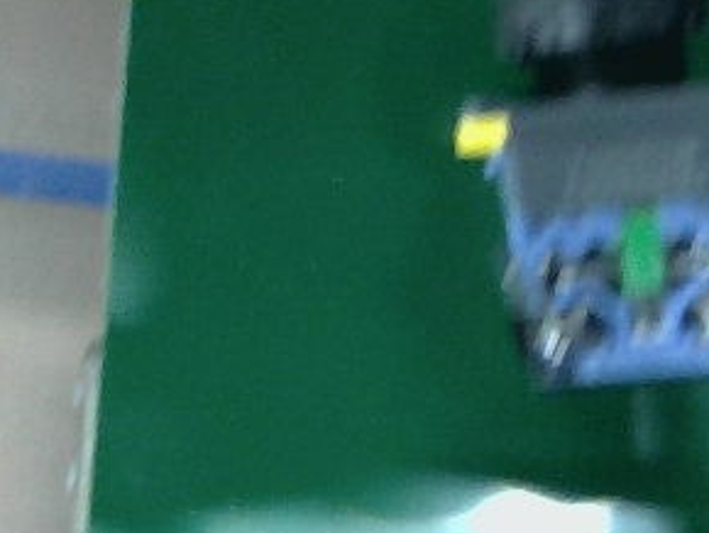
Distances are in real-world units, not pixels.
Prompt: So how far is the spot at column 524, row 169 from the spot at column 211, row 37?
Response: Approximately 5.1 centimeters.

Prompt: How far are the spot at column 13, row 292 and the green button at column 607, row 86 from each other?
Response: Approximately 15.1 centimeters.

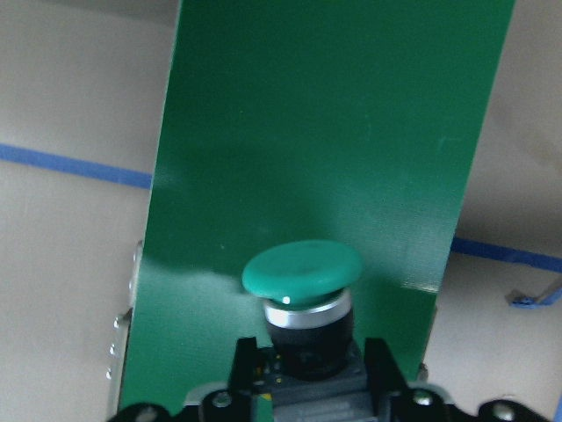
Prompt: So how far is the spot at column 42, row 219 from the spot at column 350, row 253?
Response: Approximately 20.8 centimeters.

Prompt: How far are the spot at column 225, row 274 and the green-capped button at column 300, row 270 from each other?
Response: Approximately 5.4 centimeters.

